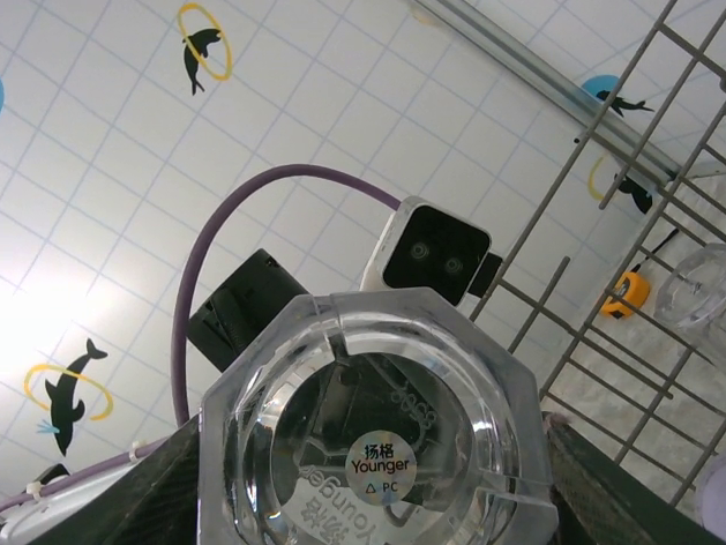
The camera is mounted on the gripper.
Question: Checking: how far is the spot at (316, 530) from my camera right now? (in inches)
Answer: 3.3 in

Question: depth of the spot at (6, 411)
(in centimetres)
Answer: 69.5 cm

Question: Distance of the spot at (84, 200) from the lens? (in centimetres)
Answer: 66.6 cm

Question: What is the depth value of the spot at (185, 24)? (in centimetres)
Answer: 64.4 cm

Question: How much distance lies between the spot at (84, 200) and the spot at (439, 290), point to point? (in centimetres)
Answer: 64.8 cm

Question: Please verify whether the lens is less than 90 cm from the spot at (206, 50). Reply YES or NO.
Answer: YES

